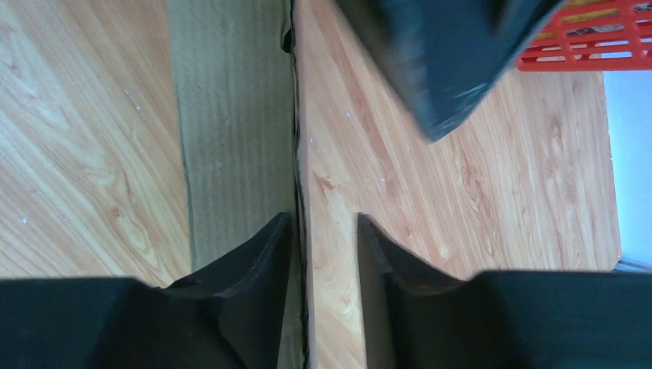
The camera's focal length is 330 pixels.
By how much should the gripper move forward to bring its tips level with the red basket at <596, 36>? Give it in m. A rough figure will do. About 0.20 meters.
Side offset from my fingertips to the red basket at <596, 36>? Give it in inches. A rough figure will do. Maybe 10 inches to the right.
